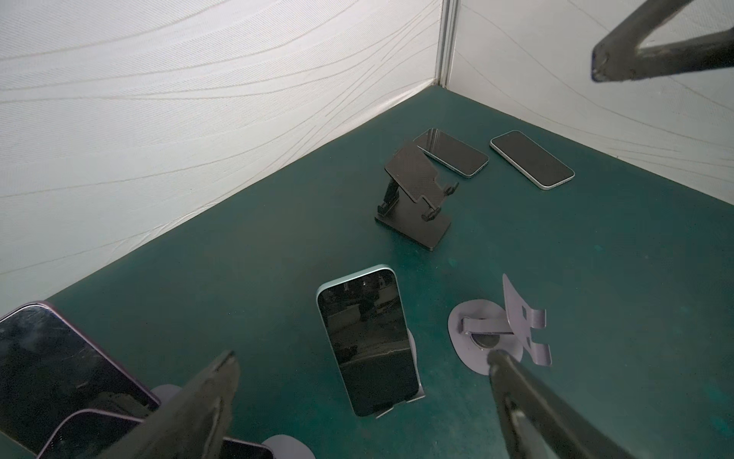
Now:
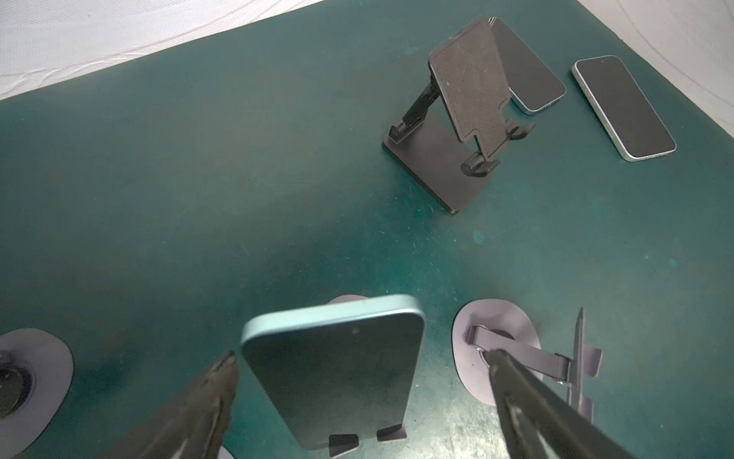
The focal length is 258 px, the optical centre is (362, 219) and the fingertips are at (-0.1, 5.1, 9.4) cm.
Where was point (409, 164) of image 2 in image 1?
[394, 226]
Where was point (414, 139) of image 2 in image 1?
[395, 210]
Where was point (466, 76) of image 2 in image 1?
[408, 168]
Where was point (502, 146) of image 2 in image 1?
[443, 199]
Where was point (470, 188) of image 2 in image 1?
[439, 232]
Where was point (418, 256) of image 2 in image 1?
[413, 283]
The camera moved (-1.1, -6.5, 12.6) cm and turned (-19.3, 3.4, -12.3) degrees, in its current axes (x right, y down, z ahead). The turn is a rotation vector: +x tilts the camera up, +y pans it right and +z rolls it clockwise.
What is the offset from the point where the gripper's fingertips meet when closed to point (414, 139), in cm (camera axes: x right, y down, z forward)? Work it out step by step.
Same point in image 1: (395, 210)
Lens distortion: small
Corrected for the turn = (395, 210) rotated by (19.3, -3.4, 12.3) degrees = (392, 126)
Parallax in x = 392 − 414 = -22 px
Pixels from centre = 392 − 362 = 30 px
Depth = (focal length × move right − pixels from centre × move ahead) ÷ parallax = (258 × (-1.1) − 30 × 12.6) ÷ (-22) = (-283.8 − 378) ÷ (-22) = -661.8 ÷ (-22) = 30.1 cm
Right of the camera ≈ 6.1 cm
Down from the camera ≈ -8.7 cm
Offset = (right, down, depth) − fingertips = (6.1, -8.7, 30.1) − (-0.1, 5.1, 9.4) = (6.2, -13.8, 20.7) cm
Between the fingers? no
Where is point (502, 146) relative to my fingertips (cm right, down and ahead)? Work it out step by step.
Same point in image 1: (443, 199)
Lens distortion: small
Corrected for the turn = (443, 199) rotated by (19.3, -3.4, 12.3) degrees = (444, 126)
Parallax in x = 444 − 502 = -58 px
Pixels from centre = 444 − 362 = 82 px
Depth = (focal length × move right − pixels from centre × move ahead) ÷ parallax = (258 × (-1.1) − 82 × 12.6) ÷ (-58) = (-283.8 − 1033.2) ÷ (-58) = -1317 ÷ (-58) = 22.7 cm
Right of the camera ≈ 12.5 cm
Down from the camera ≈ -6.0 cm
Offset = (right, down, depth) − fingertips = (12.5, -6.0, 22.7) − (-0.1, 5.1, 9.4) = (12.6, -11.1, 13.3) cm
Between the fingers? no
